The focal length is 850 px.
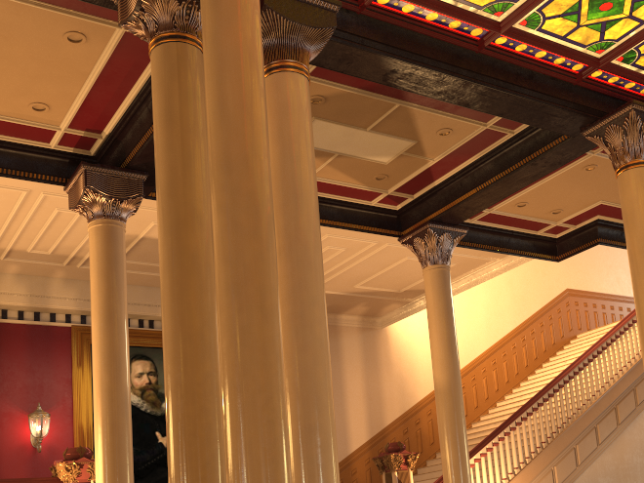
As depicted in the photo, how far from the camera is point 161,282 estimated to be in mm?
5503

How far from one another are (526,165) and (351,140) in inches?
77.2

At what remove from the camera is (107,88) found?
8.12 meters

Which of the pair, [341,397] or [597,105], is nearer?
[597,105]

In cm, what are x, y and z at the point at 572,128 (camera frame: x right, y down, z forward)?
(252, -113, 880)

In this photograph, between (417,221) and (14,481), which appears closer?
(14,481)

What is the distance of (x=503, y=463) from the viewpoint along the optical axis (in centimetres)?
1213

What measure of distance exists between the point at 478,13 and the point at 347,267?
6645 mm

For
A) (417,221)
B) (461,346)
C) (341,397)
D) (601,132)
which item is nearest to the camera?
(601,132)

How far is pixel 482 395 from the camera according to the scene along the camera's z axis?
17.4 m

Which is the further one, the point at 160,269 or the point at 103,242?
the point at 103,242

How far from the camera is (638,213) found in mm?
8240

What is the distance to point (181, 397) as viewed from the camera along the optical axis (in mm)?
5151

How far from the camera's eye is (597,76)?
8466 millimetres

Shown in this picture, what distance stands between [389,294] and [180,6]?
972 centimetres

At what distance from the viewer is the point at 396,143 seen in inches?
375

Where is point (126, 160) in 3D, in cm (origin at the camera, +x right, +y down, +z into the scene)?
(-195, -77, 889)

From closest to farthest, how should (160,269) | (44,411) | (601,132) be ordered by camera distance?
(160,269) → (601,132) → (44,411)

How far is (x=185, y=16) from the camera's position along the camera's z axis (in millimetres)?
6051

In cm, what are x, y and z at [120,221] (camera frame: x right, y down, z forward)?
(-202, -18, 887)

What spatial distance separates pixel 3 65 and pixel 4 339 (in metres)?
6.09

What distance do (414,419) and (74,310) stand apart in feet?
22.4

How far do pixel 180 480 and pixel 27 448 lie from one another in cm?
820
